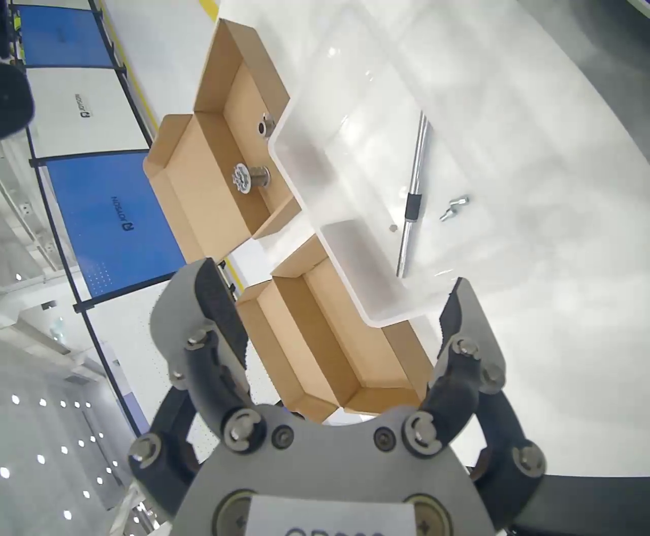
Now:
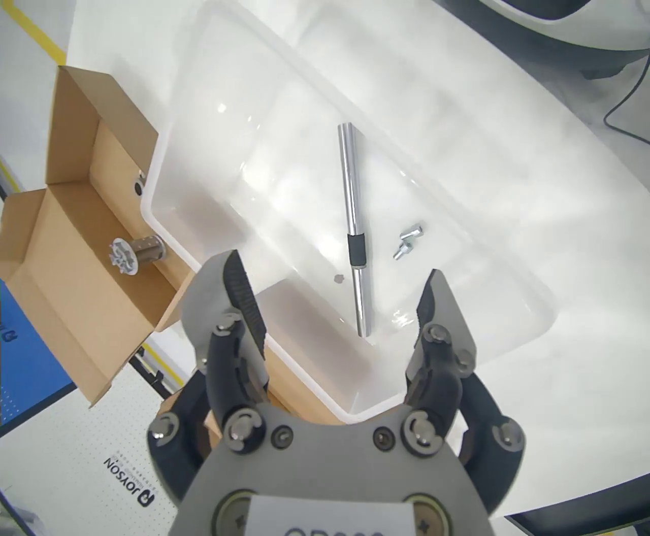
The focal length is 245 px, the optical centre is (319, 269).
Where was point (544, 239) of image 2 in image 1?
[568, 231]
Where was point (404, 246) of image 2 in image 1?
[450, 211]
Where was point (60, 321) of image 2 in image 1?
[186, 216]
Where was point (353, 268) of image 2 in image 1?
[406, 221]
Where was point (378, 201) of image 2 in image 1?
[439, 170]
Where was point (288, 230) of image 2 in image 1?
[363, 181]
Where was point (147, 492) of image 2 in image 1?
hidden
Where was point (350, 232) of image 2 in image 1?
[411, 192]
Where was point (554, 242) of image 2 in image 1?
[576, 236]
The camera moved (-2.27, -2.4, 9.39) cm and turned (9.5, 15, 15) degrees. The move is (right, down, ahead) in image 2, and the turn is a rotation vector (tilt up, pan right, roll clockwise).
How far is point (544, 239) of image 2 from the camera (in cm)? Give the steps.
Match in image 1: (568, 231)
Lens distortion: too large to triangulate
Depth ≈ 19.7 cm
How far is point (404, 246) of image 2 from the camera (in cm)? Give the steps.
Match in image 1: (450, 211)
Lens distortion: small
Without the rotation = (450, 211) rotated by (-9.5, -15, -15) degrees = (362, 235)
Disparity in x = 362 − 404 = -42 px
Pixels from centre = 362 − 319 = 43 px
Depth = (focal length × move right − pixels from centre × move ahead) ÷ disparity = (245 × (-2.27) − 43 × 9.39) ÷ (-42) = (-556.15 − 403.77) ÷ (-42) = -959.92 ÷ (-42) = 22.9 cm
